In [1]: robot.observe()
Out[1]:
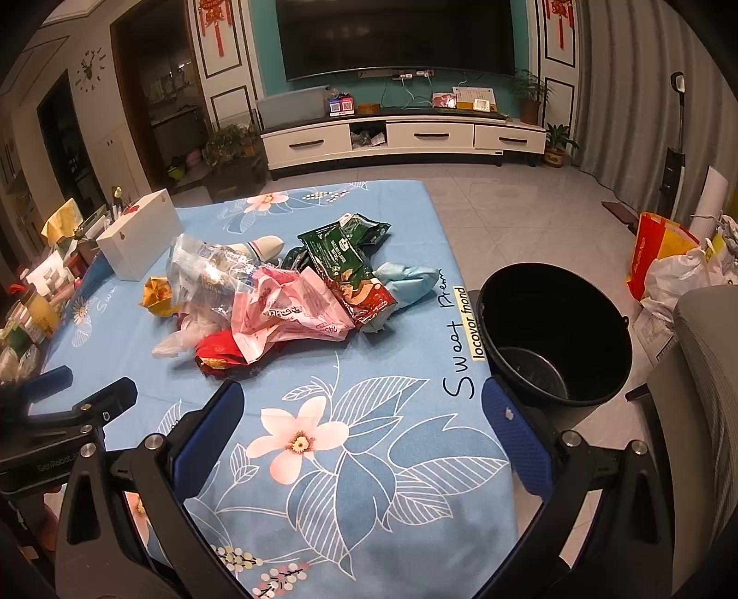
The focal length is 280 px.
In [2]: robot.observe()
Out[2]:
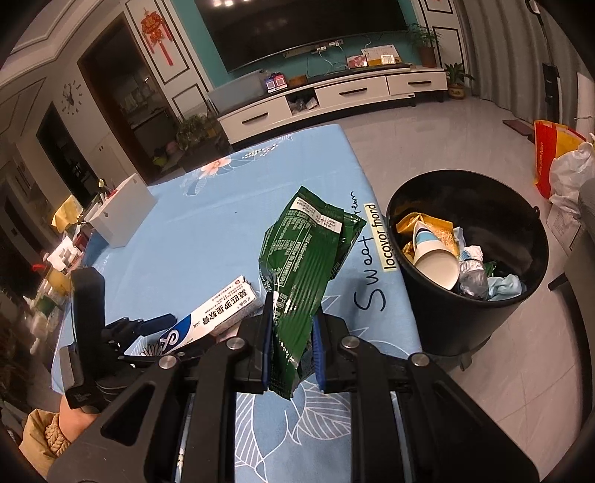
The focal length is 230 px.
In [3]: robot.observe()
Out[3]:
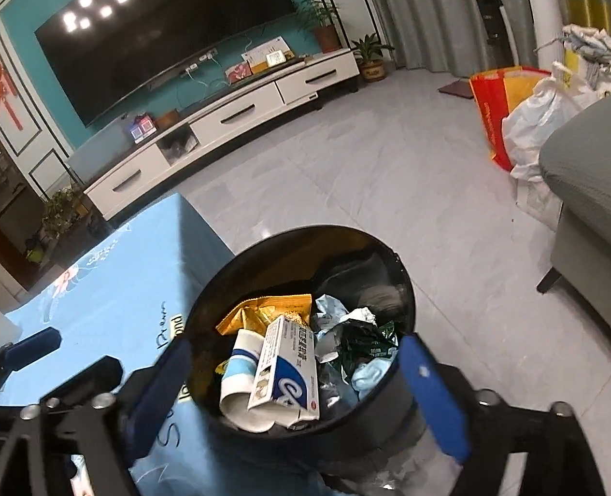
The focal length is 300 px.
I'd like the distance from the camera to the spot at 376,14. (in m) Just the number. 1.828
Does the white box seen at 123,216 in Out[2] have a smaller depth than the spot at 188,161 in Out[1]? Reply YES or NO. YES.
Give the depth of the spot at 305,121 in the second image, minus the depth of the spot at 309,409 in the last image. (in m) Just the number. 1.551
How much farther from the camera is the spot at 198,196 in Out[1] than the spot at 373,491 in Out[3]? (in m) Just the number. 1.611
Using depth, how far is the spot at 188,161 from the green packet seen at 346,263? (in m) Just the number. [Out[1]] 3.658
